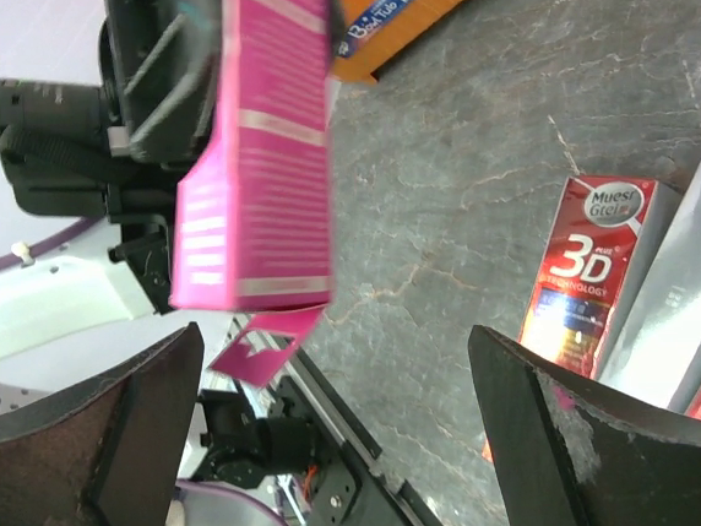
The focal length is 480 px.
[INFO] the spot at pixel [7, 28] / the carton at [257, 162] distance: 60.3 cm
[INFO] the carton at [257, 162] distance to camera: 10.6 cm
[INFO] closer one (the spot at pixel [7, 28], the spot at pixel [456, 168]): the spot at pixel [456, 168]
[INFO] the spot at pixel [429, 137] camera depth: 48.9 cm
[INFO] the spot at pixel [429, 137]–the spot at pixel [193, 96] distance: 37.8 cm
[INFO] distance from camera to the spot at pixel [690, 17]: 30.7 cm
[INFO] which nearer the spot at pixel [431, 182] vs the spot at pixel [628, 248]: the spot at pixel [628, 248]
